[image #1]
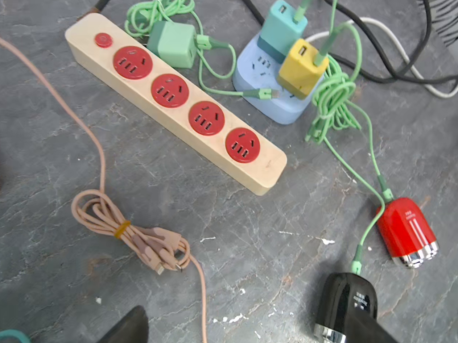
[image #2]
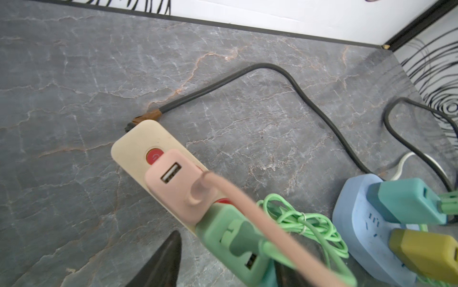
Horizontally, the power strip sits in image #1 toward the left.
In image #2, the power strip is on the right.
